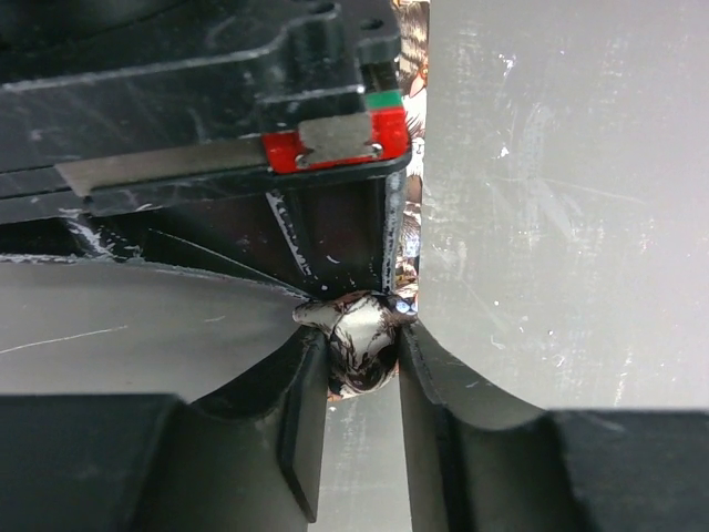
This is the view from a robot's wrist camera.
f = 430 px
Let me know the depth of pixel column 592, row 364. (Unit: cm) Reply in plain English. Approximately 17.3 centimeters.
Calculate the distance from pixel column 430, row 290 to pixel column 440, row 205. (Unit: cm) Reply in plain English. It comes to 3.1 centimeters.
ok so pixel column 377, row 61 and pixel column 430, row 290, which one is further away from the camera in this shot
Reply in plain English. Pixel column 430, row 290 lies farther out.
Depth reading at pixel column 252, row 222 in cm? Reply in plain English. About 10.1 centimeters from the camera.
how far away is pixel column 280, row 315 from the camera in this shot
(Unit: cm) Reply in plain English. 15.0 centimeters, roughly.
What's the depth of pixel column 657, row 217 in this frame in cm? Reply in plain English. The depth is 16.4 centimeters.
